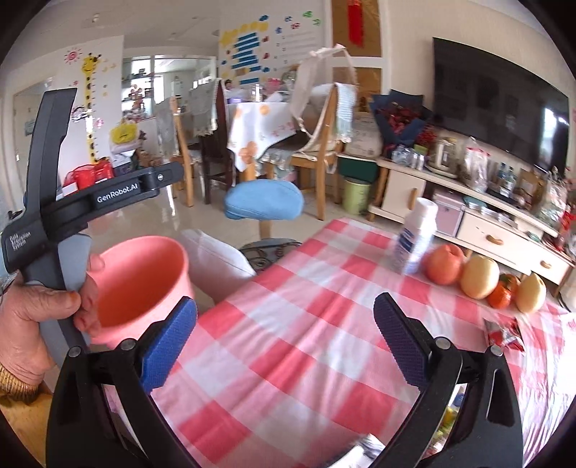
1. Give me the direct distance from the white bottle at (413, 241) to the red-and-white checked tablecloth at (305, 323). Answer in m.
0.22 metres
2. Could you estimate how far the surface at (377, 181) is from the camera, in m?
1.42 metres
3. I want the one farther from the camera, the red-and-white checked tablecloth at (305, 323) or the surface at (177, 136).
The surface at (177, 136)
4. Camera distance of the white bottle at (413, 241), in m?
0.32 metres
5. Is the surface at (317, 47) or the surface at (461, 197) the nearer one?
The surface at (461, 197)
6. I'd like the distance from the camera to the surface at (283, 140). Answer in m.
1.41 metres
